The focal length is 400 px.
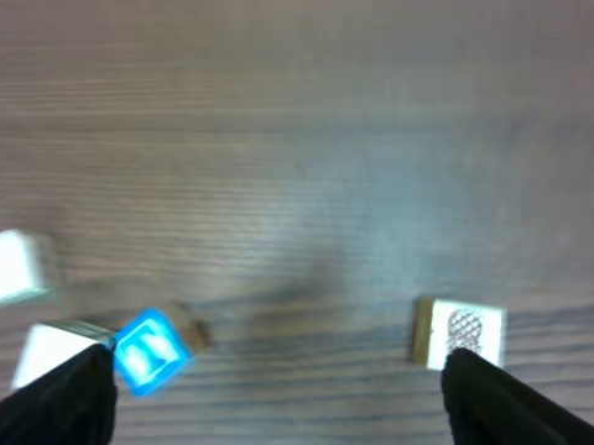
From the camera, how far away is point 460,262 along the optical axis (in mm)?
205

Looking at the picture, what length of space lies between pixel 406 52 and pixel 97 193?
7.54 inches

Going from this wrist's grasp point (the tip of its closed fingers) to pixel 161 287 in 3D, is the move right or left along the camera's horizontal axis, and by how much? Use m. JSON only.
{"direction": "left", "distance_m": 0.071}

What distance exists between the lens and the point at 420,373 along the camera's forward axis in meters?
0.198

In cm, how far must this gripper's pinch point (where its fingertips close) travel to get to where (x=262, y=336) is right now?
11.5

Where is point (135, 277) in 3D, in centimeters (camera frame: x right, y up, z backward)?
(-8.8, -3.0, -21.6)

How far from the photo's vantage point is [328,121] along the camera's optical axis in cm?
22.1

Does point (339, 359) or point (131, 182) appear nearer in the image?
point (339, 359)

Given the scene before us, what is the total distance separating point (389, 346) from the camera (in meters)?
0.201

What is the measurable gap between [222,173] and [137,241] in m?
0.060

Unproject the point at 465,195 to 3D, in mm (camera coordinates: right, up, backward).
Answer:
(88, 14, -210)

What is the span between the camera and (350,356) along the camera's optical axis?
202 mm

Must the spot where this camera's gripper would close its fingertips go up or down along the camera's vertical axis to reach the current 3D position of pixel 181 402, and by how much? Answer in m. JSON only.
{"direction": "down", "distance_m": 0.058}

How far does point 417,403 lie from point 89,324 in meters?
0.174

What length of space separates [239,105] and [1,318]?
0.178 metres

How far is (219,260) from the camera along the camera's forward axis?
0.703 feet

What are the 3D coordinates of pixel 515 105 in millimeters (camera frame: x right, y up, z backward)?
(117, 62, -215)

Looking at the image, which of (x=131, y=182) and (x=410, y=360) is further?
(x=131, y=182)

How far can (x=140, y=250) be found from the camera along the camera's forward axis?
8.60 inches

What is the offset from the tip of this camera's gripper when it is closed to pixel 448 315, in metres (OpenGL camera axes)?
(0.067, -0.005, -0.077)

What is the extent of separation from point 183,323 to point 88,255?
6.7 cm

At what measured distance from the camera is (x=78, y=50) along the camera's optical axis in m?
0.241

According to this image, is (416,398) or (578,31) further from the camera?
(578,31)

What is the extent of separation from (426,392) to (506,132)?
0.459 ft

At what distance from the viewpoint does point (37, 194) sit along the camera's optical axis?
0.228m
